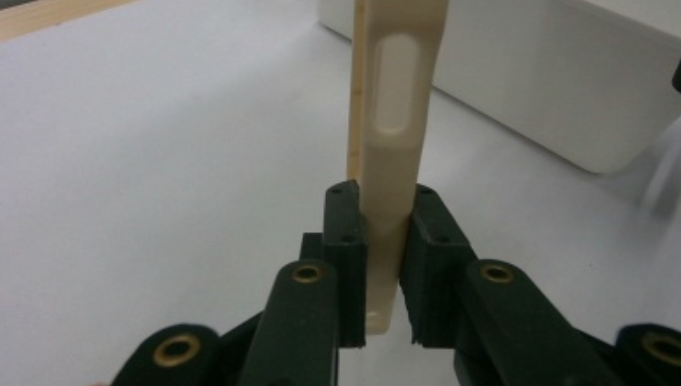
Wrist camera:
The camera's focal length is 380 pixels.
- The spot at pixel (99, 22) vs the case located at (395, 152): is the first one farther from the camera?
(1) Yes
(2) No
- (1) Yes
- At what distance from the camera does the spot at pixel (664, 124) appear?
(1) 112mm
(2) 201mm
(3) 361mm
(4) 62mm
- (2) 201mm
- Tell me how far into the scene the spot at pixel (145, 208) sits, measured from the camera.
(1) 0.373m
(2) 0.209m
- (2) 0.209m
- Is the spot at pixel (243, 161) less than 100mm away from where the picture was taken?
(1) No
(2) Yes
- (1) No
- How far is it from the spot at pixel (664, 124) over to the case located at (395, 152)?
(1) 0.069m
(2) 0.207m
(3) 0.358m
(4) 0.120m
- (2) 0.207m
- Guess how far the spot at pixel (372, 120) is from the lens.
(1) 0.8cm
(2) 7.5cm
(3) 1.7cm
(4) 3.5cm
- (2) 7.5cm
